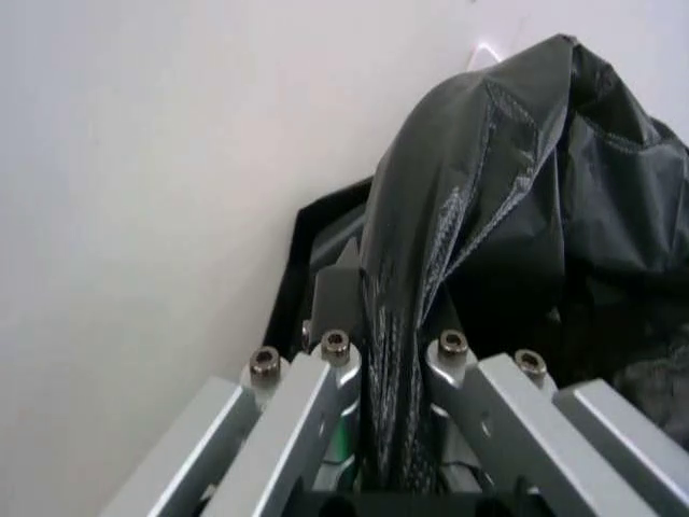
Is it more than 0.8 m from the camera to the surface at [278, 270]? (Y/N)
N
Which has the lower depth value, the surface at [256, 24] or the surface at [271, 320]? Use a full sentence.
In the comparison between the surface at [256, 24] and the surface at [271, 320], the closer to the camera is the surface at [256, 24].
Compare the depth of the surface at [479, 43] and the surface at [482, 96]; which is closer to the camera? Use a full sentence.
Comparing how far the surface at [479, 43] and the surface at [482, 96] are from the camera, the nearer is the surface at [482, 96].
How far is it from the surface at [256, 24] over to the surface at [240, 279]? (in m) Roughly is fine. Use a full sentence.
The vector from the surface at [256, 24] to the surface at [240, 279] has a length of 0.17 m.
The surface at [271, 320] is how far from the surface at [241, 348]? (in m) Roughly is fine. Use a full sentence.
The surface at [271, 320] lies at a distance from the surface at [241, 348] of about 0.04 m.
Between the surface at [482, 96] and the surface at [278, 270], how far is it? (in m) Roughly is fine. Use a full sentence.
The distance separating the surface at [278, 270] and the surface at [482, 96] is roughly 0.27 m.
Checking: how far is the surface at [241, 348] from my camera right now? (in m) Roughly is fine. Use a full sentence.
The surface at [241, 348] lies at roughly 0.37 m from the camera.
